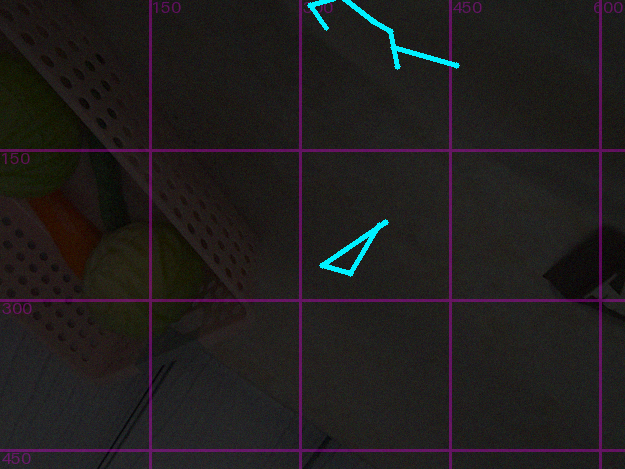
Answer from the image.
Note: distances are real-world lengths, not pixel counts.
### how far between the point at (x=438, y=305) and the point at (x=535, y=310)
Between the point at (x=438, y=305) and the point at (x=535, y=310), the distance is 3.1 inches.

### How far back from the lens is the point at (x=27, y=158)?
In this image, the depth of the point at (x=27, y=158) is roughly 11.1 inches.

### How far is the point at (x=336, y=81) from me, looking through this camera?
The camera sees the point at (x=336, y=81) at a depth of 12.2 inches.

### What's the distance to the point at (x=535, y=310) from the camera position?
The estimated depth of the point at (x=535, y=310) from the camera is 15.7 inches.

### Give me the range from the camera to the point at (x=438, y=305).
The distance between the lens and the point at (x=438, y=305) is 16.1 inches.

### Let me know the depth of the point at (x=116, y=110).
The picture puts the point at (x=116, y=110) at a depth of 11.2 inches.

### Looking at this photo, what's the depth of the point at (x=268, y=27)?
The distance from the camera to the point at (x=268, y=27) is 11.6 inches.

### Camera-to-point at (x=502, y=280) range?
The point at (x=502, y=280) lies at roughly 15.2 inches from the camera.

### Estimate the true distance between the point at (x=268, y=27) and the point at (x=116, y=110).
The distance from the point at (x=268, y=27) to the point at (x=116, y=110) is 4.4 inches.

